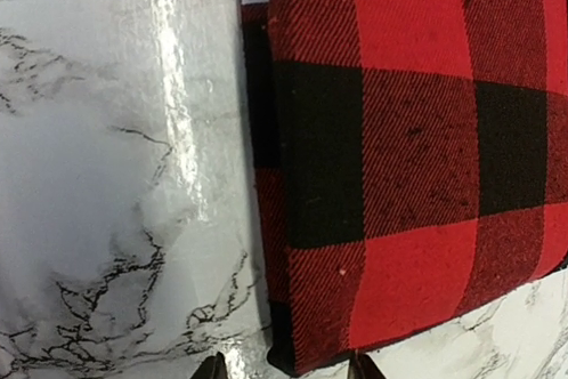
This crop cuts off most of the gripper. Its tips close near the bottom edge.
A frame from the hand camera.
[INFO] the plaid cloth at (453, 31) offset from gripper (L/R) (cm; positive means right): 4.5
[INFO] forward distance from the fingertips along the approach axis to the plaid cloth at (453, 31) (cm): 3.8
